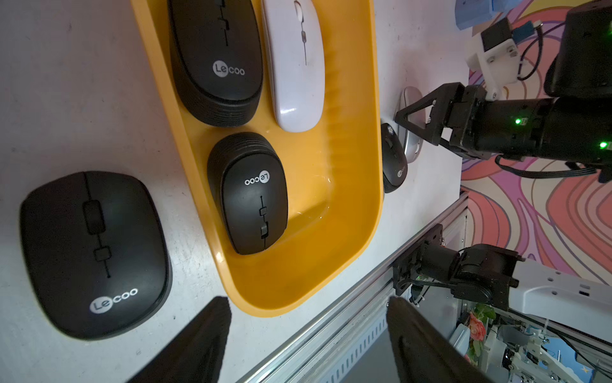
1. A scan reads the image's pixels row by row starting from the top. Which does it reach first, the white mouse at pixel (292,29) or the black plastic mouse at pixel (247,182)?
the white mouse
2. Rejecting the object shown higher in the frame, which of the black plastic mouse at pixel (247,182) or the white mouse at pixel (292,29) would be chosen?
the black plastic mouse
